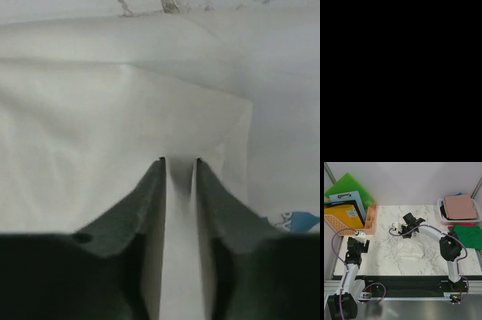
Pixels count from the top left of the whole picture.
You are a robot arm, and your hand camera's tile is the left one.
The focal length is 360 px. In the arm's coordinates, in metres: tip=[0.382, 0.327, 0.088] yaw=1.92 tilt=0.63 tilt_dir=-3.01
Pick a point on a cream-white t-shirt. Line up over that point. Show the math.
Cream-white t-shirt: pixel (78, 111)
Spot straight below the gripper: (166, 136)
Offset right in the image ≈ -0.048 m
Offset up in the image ≈ 0.014 m
Image right, in the arm's axes = (cos(yaw), sin(yaw)) = (cos(1.92), sin(1.92)) = (-0.342, 0.940)
Image up, in the arm's axes = (-sin(yaw), cos(yaw)) = (-0.940, -0.342)
Move = offset right × image right + offset up × image up = -0.048 × (-0.342, 0.940) + 0.014 × (-0.940, -0.342) = (0.003, -0.050) m
Goal = tip + move = (0.382, 0.327) + (0.003, -0.050) = (0.385, 0.277) m
Distance to move = √(0.003² + (-0.050)²) = 0.050 m
Lined up already (within 0.02 m)? 0.050 ≥ 0.02, so no
